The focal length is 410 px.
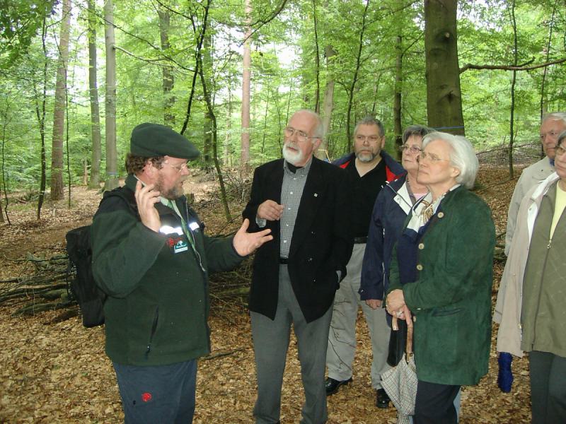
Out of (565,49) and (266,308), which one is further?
(565,49)

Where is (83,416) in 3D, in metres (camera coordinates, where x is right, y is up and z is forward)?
(-1.73, -1.77, 3.57)

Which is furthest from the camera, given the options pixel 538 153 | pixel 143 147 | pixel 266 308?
pixel 538 153

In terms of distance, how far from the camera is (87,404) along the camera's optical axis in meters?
3.74

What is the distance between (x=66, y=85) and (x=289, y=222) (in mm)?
13088

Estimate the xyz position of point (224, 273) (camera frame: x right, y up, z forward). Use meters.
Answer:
(-0.77, -0.81, 5.46)

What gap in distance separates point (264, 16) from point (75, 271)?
572 centimetres

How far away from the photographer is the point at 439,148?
239 centimetres

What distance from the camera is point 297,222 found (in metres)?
2.98

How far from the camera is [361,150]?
12.7ft

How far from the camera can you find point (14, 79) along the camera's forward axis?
10.5 metres

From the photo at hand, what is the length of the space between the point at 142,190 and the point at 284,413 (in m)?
2.69

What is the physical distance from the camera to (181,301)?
205 cm

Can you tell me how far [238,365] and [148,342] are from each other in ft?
8.81

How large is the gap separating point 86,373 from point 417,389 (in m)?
3.44

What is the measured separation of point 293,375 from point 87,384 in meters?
2.05

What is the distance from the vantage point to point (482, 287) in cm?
227

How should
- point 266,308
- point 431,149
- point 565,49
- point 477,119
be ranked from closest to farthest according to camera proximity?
point 431,149 < point 266,308 < point 565,49 < point 477,119

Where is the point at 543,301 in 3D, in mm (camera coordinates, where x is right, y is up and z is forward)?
(1518, -521, 2404)

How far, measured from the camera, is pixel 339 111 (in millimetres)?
15531

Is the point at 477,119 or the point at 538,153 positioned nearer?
the point at 477,119

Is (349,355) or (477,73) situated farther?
(477,73)

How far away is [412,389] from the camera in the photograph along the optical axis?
241 centimetres
